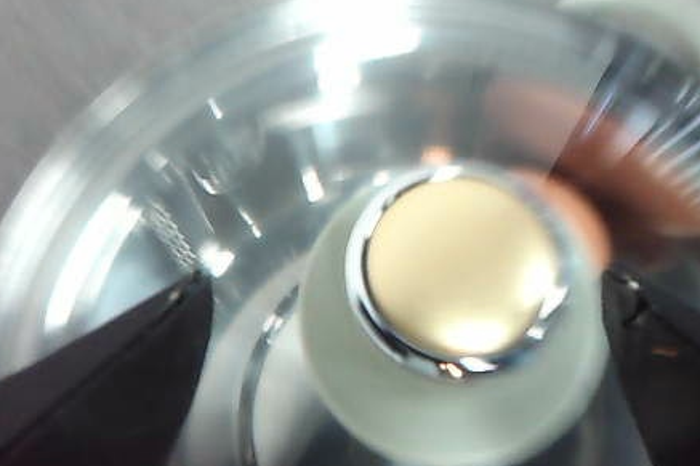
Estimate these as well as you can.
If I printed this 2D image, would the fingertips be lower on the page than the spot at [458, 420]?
Nope.
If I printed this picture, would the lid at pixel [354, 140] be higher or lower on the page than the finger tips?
Higher.
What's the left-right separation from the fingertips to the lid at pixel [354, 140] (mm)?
Left 19 millimeters.
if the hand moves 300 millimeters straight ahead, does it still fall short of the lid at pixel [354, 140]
Nope.
